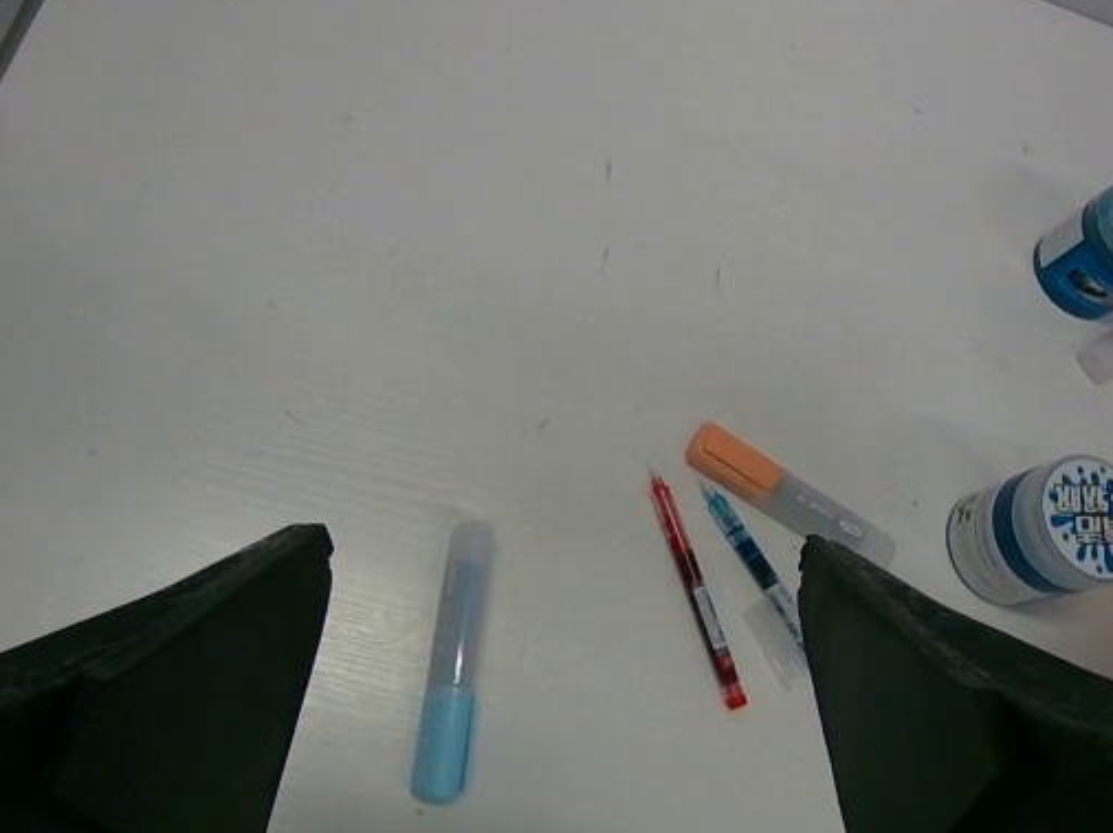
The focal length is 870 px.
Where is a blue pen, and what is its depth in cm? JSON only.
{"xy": [449, 704], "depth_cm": 35.6}
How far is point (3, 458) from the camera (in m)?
0.357
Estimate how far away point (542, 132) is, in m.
0.476
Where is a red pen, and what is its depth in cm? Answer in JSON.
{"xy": [665, 506], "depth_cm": 42.0}
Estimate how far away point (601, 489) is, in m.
0.420
